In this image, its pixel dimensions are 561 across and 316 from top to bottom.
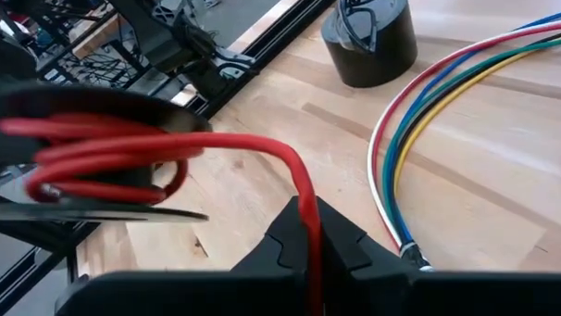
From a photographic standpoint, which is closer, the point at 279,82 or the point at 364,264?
the point at 364,264

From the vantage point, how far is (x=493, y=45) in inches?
13.09

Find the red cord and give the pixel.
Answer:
[301,181]

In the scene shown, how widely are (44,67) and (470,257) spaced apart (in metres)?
2.146

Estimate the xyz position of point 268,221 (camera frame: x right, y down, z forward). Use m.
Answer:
(-0.014, 0.071, 0.340)

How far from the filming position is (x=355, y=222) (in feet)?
0.946

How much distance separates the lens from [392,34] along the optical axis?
13.22 inches

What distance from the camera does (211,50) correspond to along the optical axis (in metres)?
0.497

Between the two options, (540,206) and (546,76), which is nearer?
(540,206)

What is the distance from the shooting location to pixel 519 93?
0.938ft

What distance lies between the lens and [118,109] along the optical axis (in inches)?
4.31

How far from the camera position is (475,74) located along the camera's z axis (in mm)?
320

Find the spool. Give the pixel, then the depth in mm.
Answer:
(96, 155), 102 mm

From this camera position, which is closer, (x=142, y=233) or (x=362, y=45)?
(x=362, y=45)

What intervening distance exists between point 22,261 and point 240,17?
120.27 inches

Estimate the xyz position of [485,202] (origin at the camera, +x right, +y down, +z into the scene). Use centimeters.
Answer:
(16.7, 3.6, 24.4)

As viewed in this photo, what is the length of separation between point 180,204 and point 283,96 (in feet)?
0.732

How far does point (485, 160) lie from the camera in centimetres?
26.3

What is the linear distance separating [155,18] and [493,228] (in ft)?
1.539
